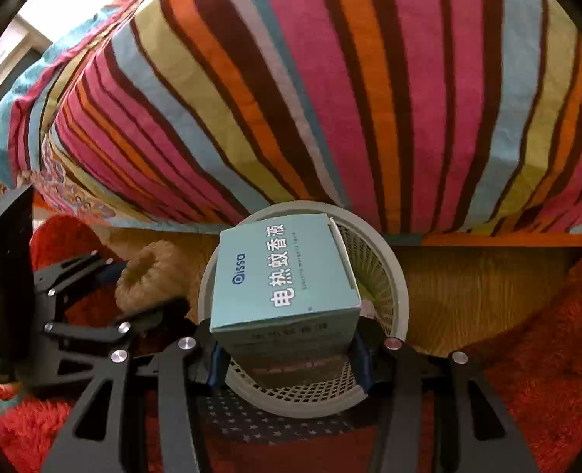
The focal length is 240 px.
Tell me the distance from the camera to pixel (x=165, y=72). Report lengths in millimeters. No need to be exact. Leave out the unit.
127
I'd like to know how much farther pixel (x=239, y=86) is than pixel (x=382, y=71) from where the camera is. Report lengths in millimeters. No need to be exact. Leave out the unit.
31
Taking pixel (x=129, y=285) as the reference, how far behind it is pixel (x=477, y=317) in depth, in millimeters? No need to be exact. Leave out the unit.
191
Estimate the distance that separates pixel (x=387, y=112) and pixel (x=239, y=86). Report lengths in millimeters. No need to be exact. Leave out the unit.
102
